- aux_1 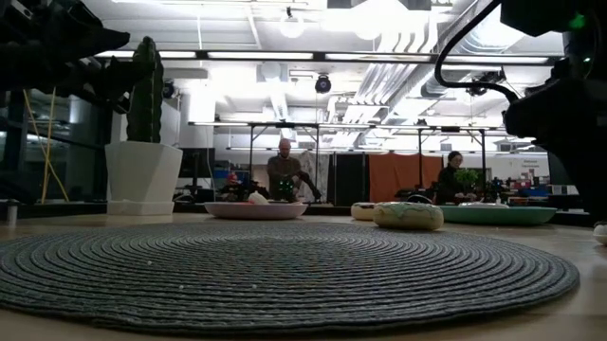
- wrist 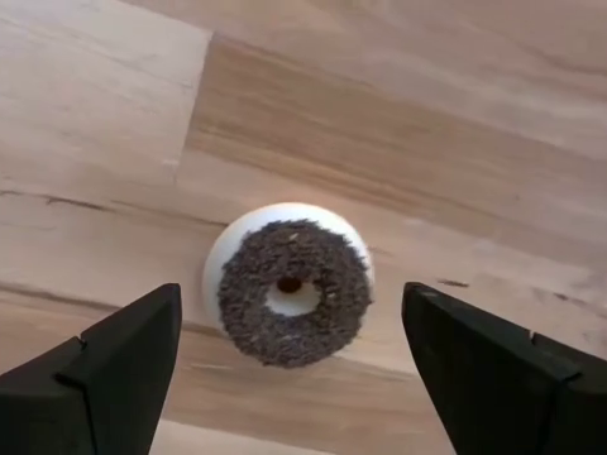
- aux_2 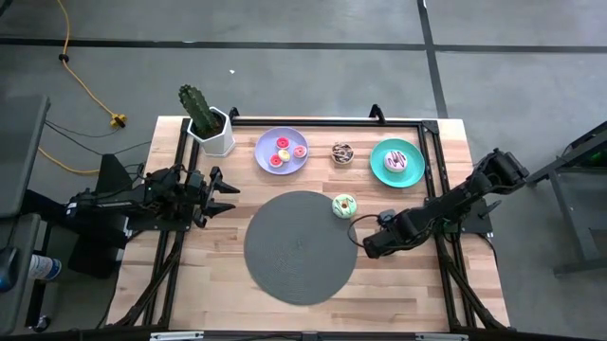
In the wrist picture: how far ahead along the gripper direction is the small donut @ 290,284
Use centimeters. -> 1.1 cm more.
